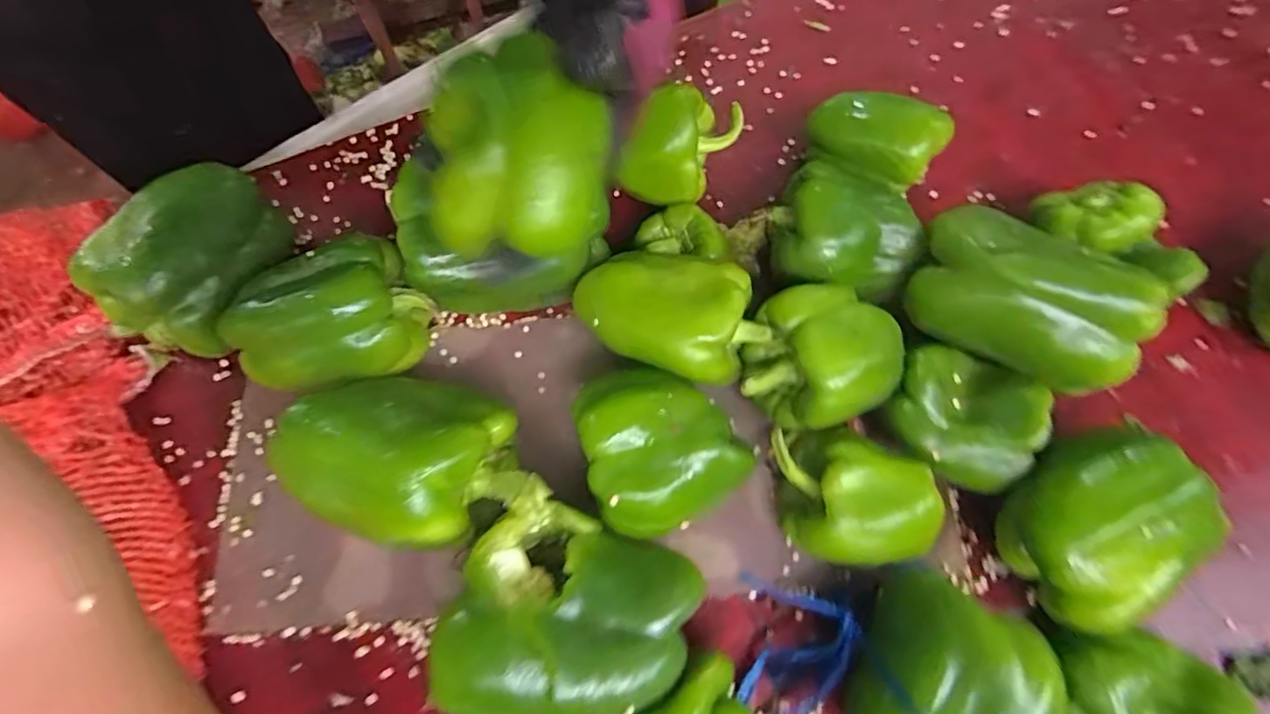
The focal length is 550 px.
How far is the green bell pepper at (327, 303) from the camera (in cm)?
33.3
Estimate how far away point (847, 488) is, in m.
0.276
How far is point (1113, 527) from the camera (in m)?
0.266
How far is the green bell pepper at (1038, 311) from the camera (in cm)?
31.6
